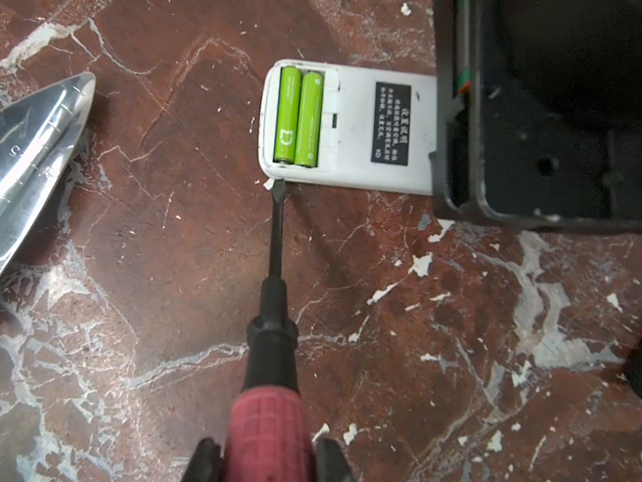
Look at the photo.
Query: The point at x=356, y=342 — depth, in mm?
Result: Roughly 200 millimeters.
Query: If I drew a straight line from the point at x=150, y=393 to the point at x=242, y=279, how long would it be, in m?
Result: ~0.065 meters
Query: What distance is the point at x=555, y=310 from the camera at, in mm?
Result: Its depth is about 218 millimeters.
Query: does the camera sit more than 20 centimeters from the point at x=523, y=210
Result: no
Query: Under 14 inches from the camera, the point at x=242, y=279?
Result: yes
